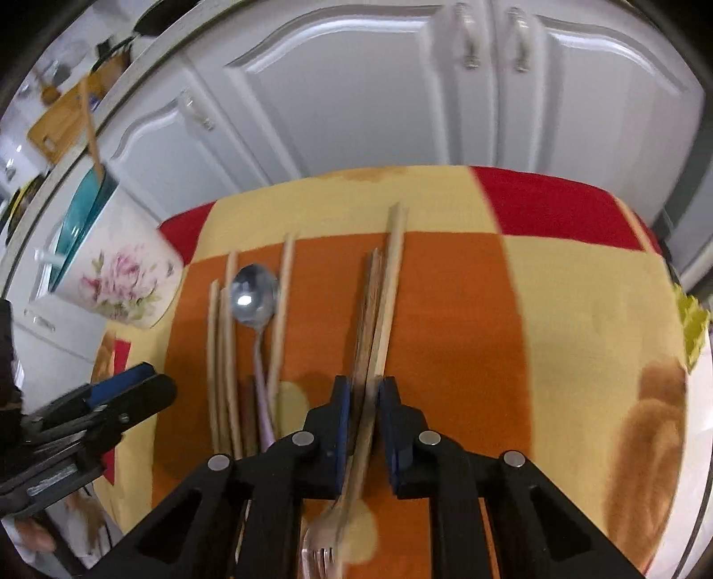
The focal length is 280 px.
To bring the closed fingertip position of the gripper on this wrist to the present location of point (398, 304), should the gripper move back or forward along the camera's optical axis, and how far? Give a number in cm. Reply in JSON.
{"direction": "forward", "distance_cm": 2.2}

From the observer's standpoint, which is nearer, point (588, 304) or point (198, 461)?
point (588, 304)

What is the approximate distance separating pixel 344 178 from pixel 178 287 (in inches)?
7.27

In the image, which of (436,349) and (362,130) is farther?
(362,130)

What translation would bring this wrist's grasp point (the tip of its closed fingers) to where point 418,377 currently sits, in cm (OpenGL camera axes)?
(2.8, 0.6, -0.3)

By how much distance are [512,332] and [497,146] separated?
1.305 feet

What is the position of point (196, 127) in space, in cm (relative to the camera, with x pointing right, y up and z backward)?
(-31.4, 36.3, -36.4)

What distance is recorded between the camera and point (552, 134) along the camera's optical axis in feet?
0.94

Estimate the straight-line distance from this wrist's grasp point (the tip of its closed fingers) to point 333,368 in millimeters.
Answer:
25

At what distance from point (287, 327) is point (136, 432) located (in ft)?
0.61

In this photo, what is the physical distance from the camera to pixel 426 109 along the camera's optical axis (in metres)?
0.32

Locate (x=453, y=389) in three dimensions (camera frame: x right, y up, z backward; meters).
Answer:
(0.046, -0.036, -0.125)

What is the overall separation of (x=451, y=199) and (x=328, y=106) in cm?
32.2

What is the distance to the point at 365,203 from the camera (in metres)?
0.19

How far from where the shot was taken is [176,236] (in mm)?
266

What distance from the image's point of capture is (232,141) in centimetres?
40.7

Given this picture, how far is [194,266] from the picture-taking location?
226 millimetres

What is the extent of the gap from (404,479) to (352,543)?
80 mm

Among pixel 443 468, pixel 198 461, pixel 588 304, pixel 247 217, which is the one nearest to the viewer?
pixel 443 468

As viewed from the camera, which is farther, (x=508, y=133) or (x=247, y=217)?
(x=508, y=133)

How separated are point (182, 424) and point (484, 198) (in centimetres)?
27.1

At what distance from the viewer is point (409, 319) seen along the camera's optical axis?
0.15 metres

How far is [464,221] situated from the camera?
0.16 metres

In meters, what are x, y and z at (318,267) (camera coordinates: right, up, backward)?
(-0.027, 0.032, -0.178)

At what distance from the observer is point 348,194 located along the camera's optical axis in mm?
199

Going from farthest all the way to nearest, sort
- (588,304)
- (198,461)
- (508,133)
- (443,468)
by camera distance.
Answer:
1. (508,133)
2. (198,461)
3. (588,304)
4. (443,468)

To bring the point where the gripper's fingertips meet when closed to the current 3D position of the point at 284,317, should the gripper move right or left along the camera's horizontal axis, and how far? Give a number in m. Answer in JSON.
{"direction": "left", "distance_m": 0.048}
